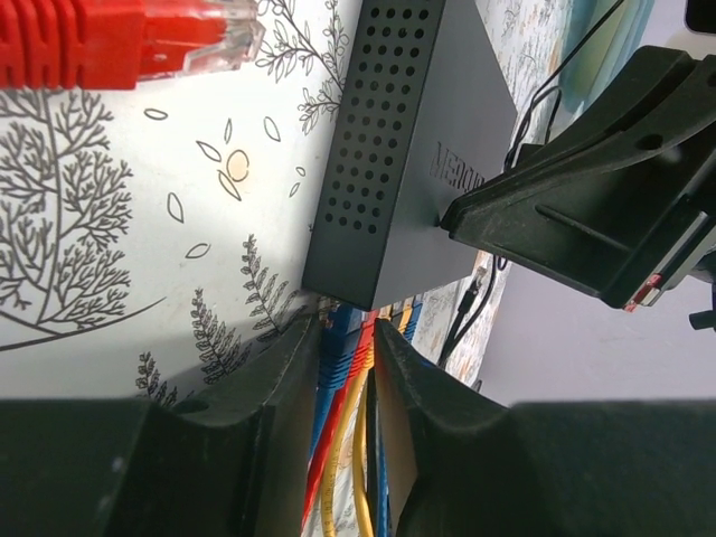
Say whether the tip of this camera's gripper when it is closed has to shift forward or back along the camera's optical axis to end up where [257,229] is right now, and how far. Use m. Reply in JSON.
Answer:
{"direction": "back", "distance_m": 0.036}

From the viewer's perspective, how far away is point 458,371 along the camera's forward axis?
54.9 centimetres

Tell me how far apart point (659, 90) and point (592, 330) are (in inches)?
26.32

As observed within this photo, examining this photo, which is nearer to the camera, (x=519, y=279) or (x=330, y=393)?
(x=330, y=393)

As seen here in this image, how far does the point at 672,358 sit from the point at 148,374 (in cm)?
83.9

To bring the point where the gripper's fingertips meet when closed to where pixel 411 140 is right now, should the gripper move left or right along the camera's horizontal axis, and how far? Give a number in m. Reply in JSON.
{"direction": "right", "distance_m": 0.018}

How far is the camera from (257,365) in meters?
0.097

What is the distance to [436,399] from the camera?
77mm

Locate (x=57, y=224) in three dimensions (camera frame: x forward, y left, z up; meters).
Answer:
(0.068, 0.046, 0.008)

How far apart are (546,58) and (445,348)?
32.6cm

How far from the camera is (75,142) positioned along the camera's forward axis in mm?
67

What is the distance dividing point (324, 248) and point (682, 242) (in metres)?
0.149

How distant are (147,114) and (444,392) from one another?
2.88 inches

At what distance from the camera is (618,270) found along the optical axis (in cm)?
18.4

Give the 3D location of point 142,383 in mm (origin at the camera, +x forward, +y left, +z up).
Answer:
(93, 44, -24)

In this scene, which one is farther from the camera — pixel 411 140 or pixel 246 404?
pixel 411 140

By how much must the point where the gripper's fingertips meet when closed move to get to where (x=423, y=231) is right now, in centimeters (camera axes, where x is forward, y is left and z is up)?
(0.3, -2.7, 3.2)

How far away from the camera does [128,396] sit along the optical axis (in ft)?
0.303

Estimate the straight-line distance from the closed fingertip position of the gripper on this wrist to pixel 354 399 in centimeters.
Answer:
3.9

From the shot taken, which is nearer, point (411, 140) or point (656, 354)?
point (411, 140)

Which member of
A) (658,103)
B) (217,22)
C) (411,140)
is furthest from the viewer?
(658,103)

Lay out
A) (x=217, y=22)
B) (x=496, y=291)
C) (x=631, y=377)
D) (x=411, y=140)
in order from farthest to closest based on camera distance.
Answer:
(x=631, y=377) → (x=496, y=291) → (x=411, y=140) → (x=217, y=22)

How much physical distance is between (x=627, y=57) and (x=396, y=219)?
0.603m

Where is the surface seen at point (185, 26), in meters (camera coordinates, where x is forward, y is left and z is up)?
(0.063, 0.024, 0.036)

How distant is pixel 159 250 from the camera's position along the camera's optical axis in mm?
87

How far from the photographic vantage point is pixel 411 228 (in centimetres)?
14.0

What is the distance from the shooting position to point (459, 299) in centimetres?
39.8
